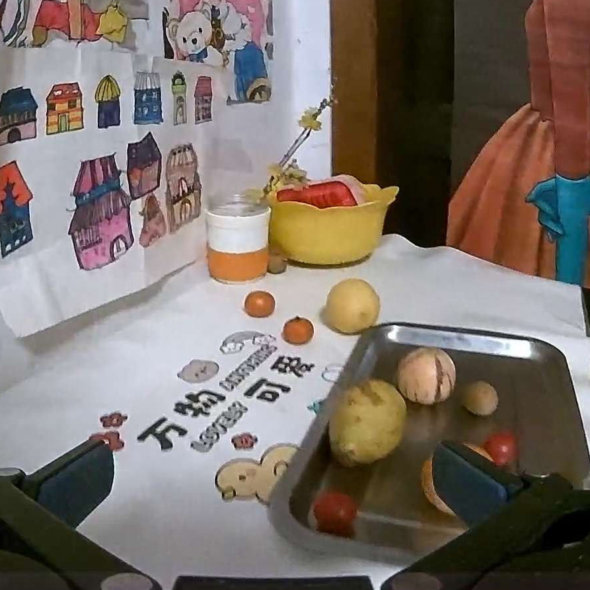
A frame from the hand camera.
Q1. Relative to where the metal tray at (552,359) is, is the jar closer to the lens or farther from it?
A1. farther

Q2. Should the small brown fruit at (479,398) be slid right or left to be centred horizontally, assuming the camera doesn't move?
A2. left

Q3. Starting from the jar, which way in the image do you go to reach the pale striped fruit at (426,375): up or down?
A3. down

Q4. Is the large yellow-green fruit at (367,421) narrow enough for fingers limited to a 7 cm opening? (Y/N)
A4. Y

